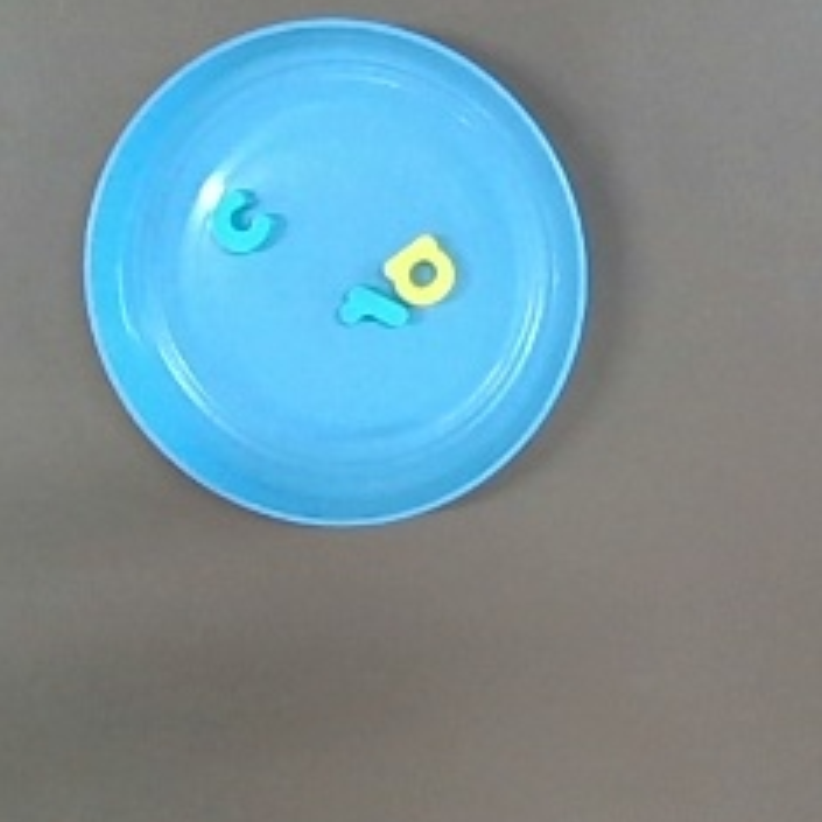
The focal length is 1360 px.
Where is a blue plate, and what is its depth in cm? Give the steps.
Pixel: (337, 260)
Endpoints: (85, 272), (585, 272)
Apparent span = 585 - 85 = 500 px
Physical span ≈ 19.7 cm
Depth = focal length · physical span / apparent span = 1360 · 19.7 / 500 = 53.6 cm
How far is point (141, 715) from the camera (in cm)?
58.5
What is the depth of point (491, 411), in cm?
54.4
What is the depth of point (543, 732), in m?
0.576
